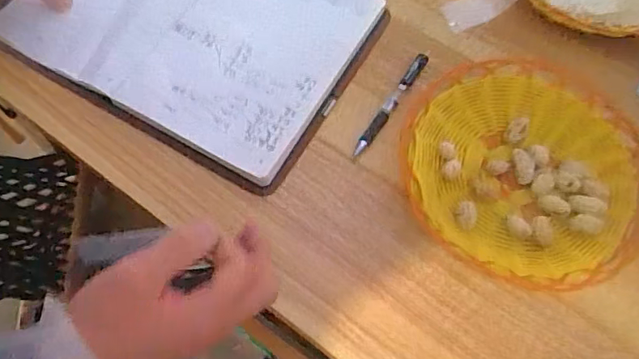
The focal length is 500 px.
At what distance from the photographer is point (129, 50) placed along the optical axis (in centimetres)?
47.2

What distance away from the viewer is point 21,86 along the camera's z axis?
462 mm

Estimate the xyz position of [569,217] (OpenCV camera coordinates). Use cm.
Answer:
(20.8, 3.2, 43.4)

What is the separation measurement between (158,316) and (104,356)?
0.037 meters

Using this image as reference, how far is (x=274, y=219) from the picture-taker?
43.0 centimetres

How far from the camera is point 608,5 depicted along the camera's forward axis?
50.1cm

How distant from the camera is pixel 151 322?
29.3 centimetres

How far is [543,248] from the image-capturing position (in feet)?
1.404

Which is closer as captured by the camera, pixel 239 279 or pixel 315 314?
pixel 239 279

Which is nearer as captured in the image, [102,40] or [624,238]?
[624,238]

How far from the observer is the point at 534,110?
484 mm

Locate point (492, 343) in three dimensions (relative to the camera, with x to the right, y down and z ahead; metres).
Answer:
(0.136, 0.130, 0.408)

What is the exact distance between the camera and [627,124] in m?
0.468

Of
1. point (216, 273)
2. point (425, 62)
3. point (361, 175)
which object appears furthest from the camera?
point (425, 62)

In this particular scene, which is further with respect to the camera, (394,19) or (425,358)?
(394,19)

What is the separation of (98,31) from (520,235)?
43.8cm

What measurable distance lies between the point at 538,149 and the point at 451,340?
0.185 m

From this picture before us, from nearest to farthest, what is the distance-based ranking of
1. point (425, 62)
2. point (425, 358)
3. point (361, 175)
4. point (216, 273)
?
1. point (216, 273)
2. point (425, 358)
3. point (361, 175)
4. point (425, 62)

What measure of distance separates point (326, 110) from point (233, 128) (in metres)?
0.092

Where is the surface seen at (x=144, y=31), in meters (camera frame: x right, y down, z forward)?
(-0.175, -0.148, 0.485)

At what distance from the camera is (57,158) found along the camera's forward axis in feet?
2.932

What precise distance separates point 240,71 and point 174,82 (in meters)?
0.063

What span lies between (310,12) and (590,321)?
37.8 centimetres
